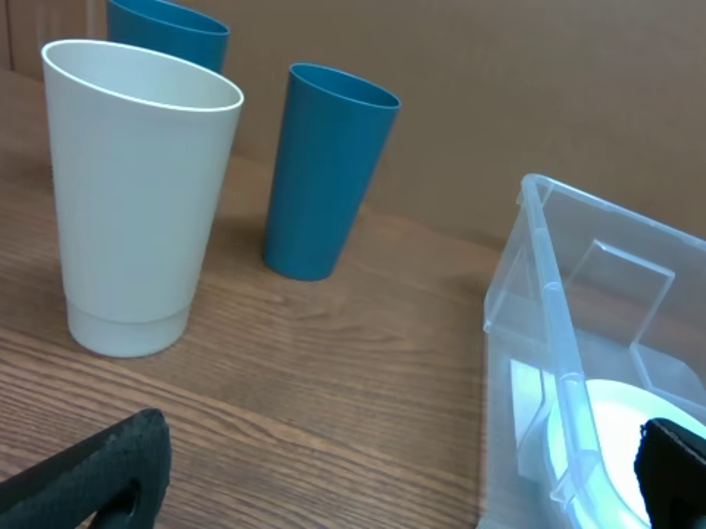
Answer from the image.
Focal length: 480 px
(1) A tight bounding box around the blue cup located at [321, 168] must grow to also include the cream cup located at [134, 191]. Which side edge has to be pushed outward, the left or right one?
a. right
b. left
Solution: b. left
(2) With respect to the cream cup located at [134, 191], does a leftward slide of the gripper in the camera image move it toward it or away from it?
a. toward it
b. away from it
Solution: a. toward it
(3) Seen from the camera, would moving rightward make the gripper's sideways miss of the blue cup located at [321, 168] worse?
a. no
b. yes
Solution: b. yes
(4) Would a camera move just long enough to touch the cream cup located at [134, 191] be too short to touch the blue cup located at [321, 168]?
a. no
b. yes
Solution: b. yes
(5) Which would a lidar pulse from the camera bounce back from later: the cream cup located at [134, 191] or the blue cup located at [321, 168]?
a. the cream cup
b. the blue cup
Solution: b. the blue cup
